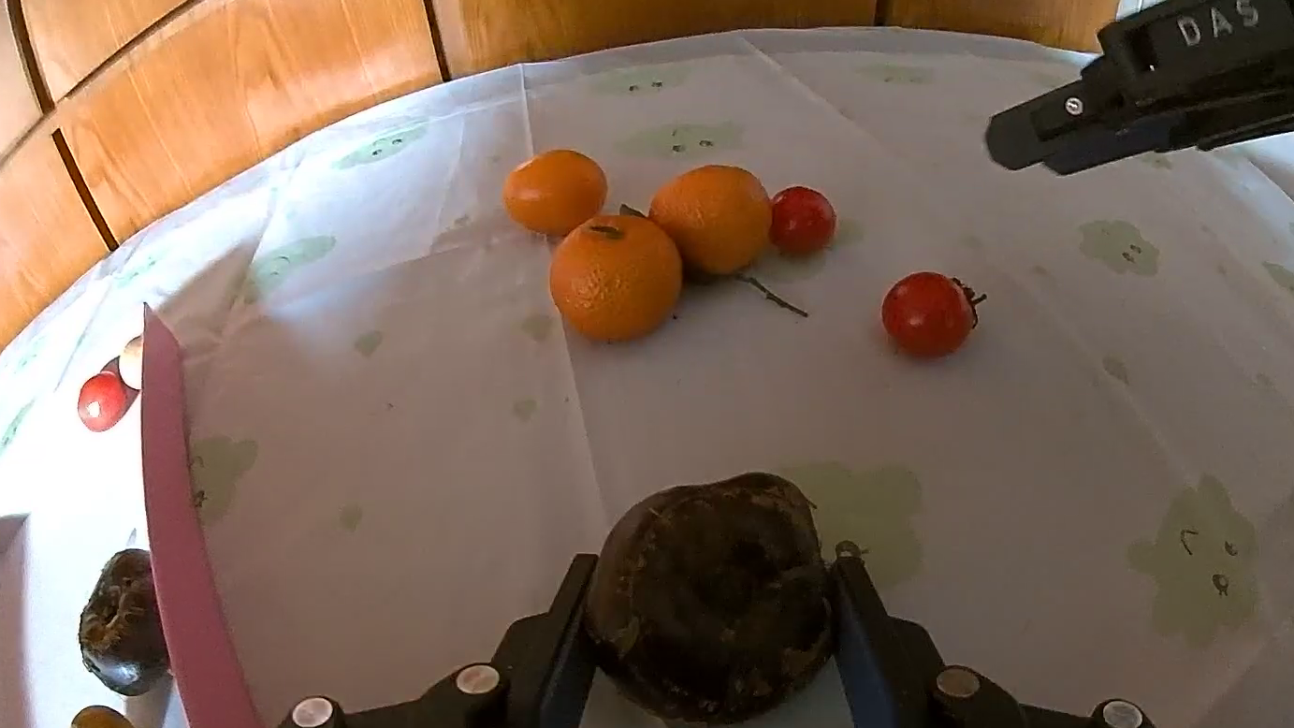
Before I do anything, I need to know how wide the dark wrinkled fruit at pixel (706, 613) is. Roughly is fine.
approximately 44 mm
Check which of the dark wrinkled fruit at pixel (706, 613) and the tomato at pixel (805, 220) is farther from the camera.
the tomato
